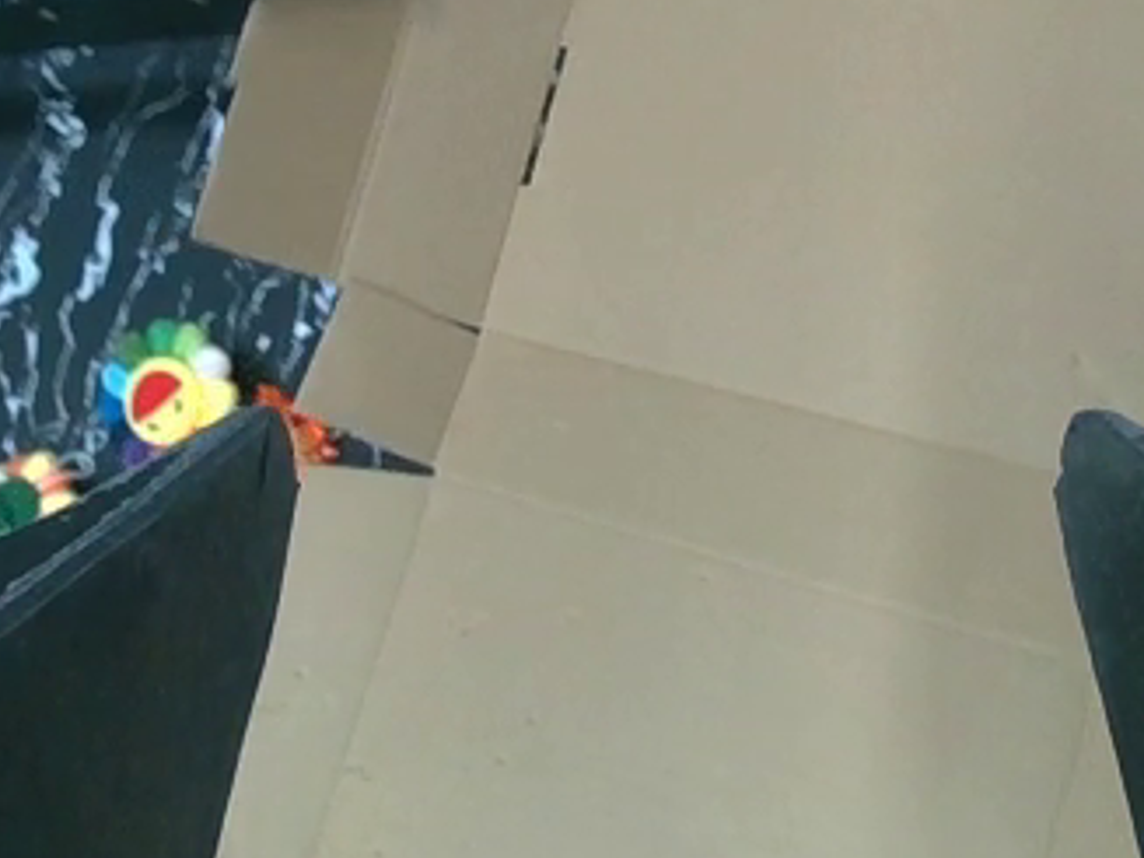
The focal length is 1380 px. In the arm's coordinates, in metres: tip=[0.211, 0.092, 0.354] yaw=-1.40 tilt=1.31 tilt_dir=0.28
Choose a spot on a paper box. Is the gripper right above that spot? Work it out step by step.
Paper box: pixel (953, 211)
Spot straight below the gripper: (1094, 712)
Offset right in the picture ≈ -0.027 m
Offset up in the picture ≈ 0.176 m
Picture right, in the arm's axes = (cos(yaw), sin(yaw)) = (cos(-1.40), sin(-1.40)) = (0.170, -0.985)
Picture up, in the arm's axes = (-sin(yaw), cos(yaw)) = (0.985, 0.170)
Move = offset right · picture right + offset up · picture up = -0.027 · (0.170, -0.985) + 0.176 · (0.985, 0.170) = (0.169, 0.057) m
Target = tip + move = (0.211, 0.092) + (0.169, 0.057) = (0.380, 0.149) m
Length of the move = √(0.169² + 0.057²) = 0.178 m
Lined up (within 0.02 m)? 0.178 ≥ 0.02, so no
